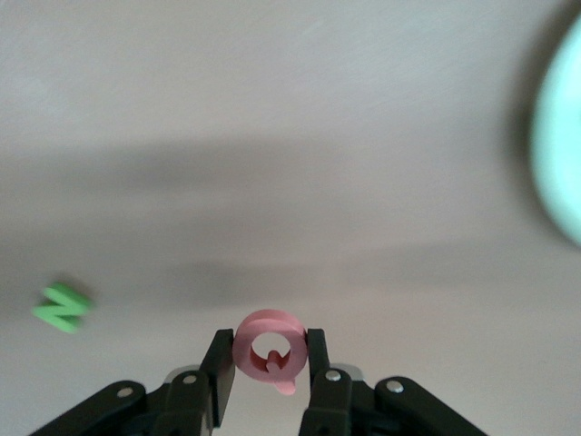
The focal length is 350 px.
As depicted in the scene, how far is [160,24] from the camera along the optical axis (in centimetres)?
20.5

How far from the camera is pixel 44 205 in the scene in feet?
0.780

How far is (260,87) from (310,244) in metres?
0.109

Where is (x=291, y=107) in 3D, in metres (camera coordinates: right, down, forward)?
(-0.001, -0.070, 0.221)

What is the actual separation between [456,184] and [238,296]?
6.83 inches

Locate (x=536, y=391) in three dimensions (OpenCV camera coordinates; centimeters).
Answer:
(20.6, 14.6, 29.4)

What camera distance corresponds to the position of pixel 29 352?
27.5cm

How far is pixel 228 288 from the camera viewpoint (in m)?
0.259

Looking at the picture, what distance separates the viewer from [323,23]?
0.677 ft

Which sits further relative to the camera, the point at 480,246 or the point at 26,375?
the point at 26,375

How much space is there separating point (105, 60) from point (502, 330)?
340mm

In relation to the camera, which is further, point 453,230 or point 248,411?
point 248,411

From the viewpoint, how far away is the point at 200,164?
0.758 feet

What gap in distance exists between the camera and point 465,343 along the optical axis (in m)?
0.278

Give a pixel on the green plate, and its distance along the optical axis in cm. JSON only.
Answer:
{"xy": [563, 154], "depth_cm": 22.7}

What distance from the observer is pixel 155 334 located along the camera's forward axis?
27.1 cm

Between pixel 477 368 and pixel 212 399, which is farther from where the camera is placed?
pixel 477 368

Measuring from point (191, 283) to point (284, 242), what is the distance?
7.6 centimetres
